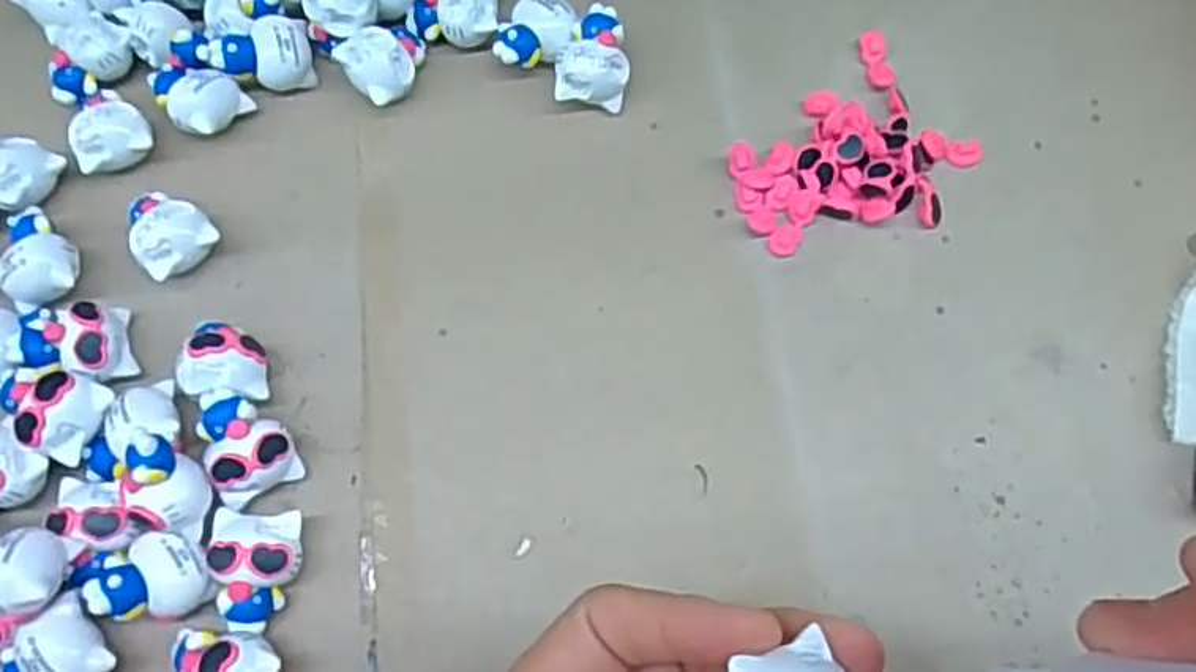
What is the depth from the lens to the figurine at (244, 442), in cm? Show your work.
Edges: (214, 390), (264, 493)
Physical span across the line of sight ≈ 3.5 cm
Span in the image = sqrt((264 - 214)^2 + (493 - 390)^2) = 114 px
Focal length ≈ 970 px
Distance from the camera = focal length * physical span / span in the image = 970 * 3.5 / 114 = 29.8 cm
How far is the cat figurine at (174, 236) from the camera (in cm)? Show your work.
Edges: (136, 198), (196, 266)
Physical span across the line of sight ≈ 3.0 cm
Span in the image = sqrt((196 - 136)^2 + (266 - 198)^2) = 91 px
Distance from the camera = focal length * physical span / span in the image = 970 * 3.0 / 91 = 32.0 cm
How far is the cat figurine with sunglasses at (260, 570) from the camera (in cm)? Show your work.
Edges: (253, 514), (253, 633)
Physical span across the line of sight ≈ 3.4 cm
Span in the image = 633 - 514 = 119 px
Distance from the camera = focal length * physical span / span in the image = 970 * 3.4 / 119 = 27.7 cm
